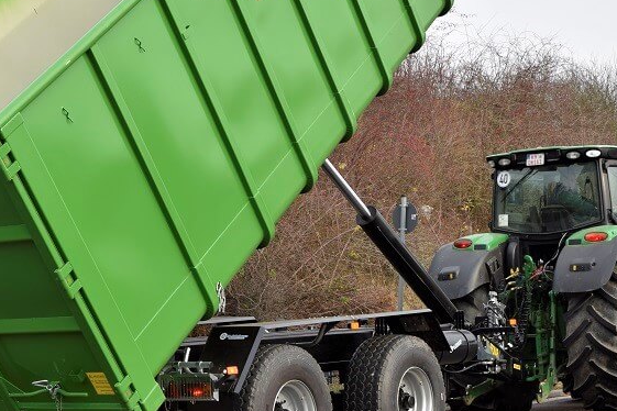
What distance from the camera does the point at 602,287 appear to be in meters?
10.8

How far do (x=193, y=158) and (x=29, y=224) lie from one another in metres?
1.24

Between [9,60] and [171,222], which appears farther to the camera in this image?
[9,60]

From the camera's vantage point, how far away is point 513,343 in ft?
36.4

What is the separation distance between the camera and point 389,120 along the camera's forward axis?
20.8 metres

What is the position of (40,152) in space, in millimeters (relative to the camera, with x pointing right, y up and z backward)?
(-1326, 261, -6018)

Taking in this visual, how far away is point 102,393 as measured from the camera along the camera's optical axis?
21.5ft

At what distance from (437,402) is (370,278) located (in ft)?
26.7

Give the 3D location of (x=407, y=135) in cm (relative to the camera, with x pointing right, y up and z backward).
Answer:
(165, 118, -2083)

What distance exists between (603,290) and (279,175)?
441 centimetres

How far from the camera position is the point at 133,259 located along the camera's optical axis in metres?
6.52

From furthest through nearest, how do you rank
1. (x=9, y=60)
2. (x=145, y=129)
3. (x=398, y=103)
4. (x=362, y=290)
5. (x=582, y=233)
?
(x=398, y=103)
(x=362, y=290)
(x=582, y=233)
(x=9, y=60)
(x=145, y=129)

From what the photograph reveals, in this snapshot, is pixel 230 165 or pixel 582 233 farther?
pixel 582 233

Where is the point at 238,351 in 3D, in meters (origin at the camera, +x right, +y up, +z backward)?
(-0.43, -0.88, -7.48)

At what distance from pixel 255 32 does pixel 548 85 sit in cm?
2080

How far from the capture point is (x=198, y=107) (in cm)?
699

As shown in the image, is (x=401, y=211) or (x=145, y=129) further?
(x=401, y=211)

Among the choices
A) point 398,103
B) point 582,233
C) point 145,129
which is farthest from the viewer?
point 398,103

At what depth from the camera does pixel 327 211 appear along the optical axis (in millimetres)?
16231

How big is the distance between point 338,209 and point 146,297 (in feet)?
33.1

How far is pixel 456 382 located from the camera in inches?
412

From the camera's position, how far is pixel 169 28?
6.81 meters

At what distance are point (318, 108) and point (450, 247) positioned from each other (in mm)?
4363
